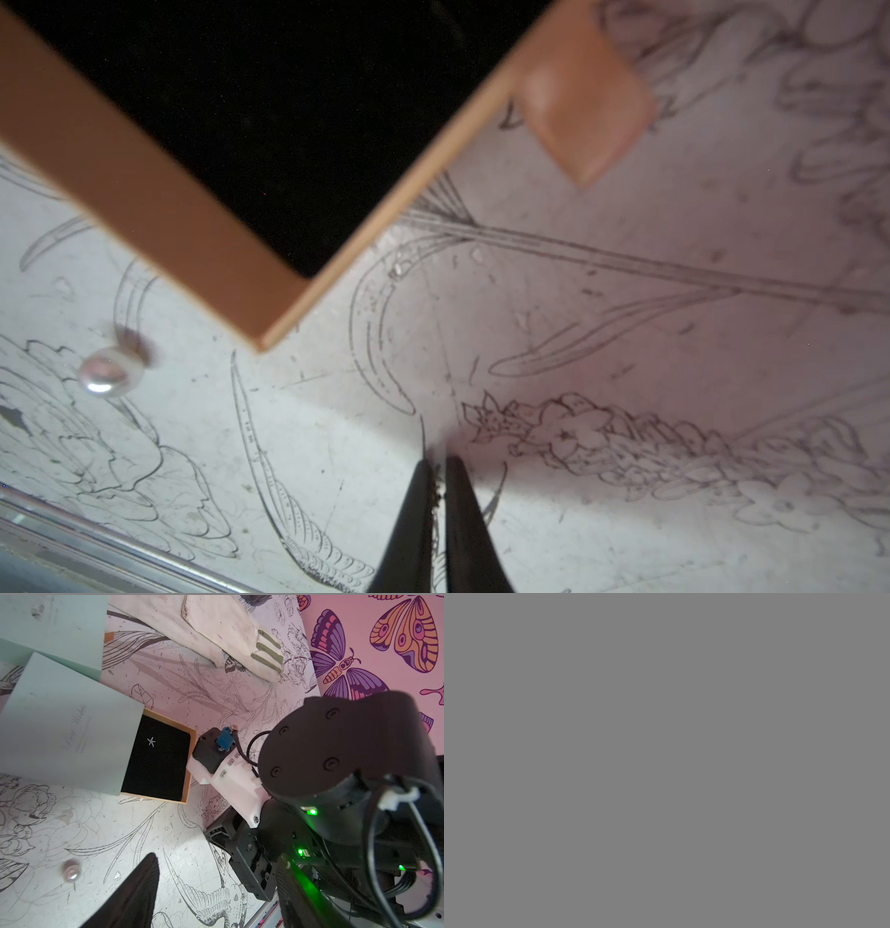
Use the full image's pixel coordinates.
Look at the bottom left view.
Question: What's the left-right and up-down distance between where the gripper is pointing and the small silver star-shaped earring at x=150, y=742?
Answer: Left by 78 mm and up by 7 mm.

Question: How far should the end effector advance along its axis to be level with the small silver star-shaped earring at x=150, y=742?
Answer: 138 mm.

